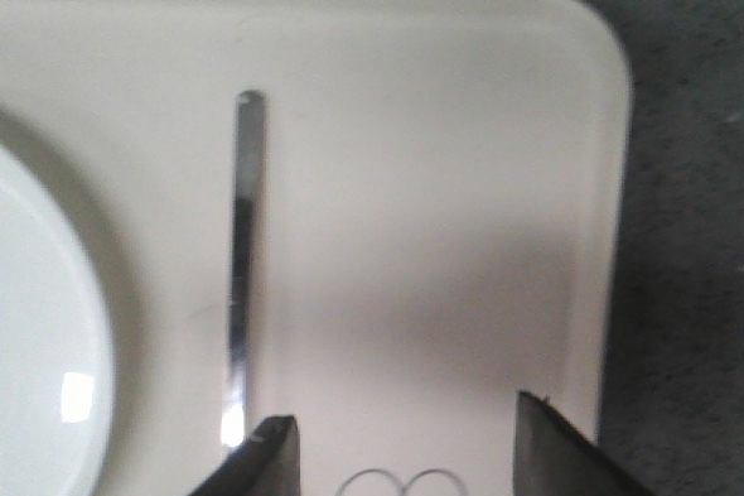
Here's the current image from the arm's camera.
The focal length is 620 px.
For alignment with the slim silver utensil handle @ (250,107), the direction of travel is left.
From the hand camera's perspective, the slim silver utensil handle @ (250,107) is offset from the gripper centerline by 5 centimetres up.
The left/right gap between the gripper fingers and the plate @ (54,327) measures 12 centimetres left.
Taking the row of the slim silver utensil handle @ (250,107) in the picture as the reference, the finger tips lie below it.
